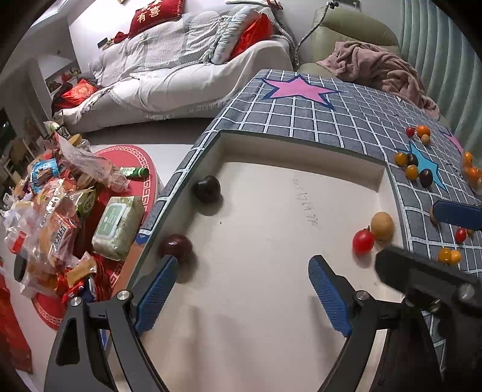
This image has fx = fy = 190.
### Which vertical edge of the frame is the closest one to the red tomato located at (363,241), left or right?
Right.

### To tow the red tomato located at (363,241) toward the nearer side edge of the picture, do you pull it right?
Yes.

